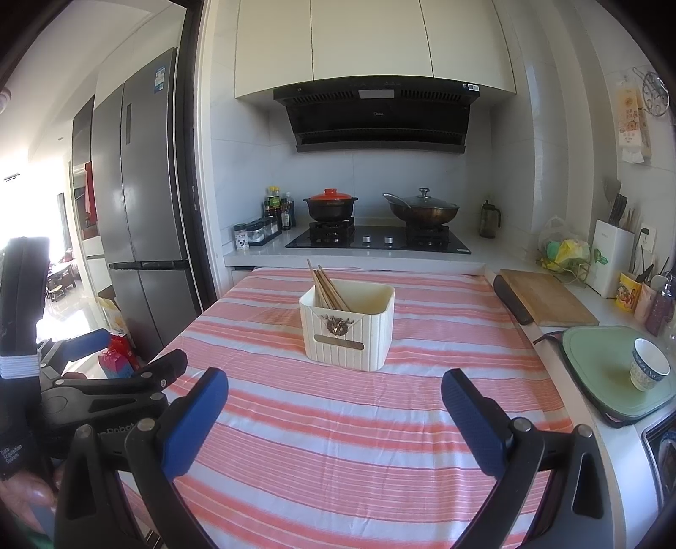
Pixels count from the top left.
What distance is the chopsticks at (327, 289) from the camera at? Use mm. Just the number.
537
Estimate the distance from the camera to the cream box at (347, 329). Use mm. Just the number.
441
Where along the depth axis is the spot at (481, 199), counting from the camera? Use mm. Just the number.
1204
Which one is closer up, the spot at (366, 360) or the spot at (249, 319)?
spot at (366, 360)
Is the spot at (198, 404) more remote from the camera than the spot at (384, 129)? Answer yes or no.
no
What's the distance to the spot at (289, 160) from the camera position? Use mm. Just the number.
1347
Need depth of the spot at (271, 241) from the camera. Use mm. Just the number.
1176
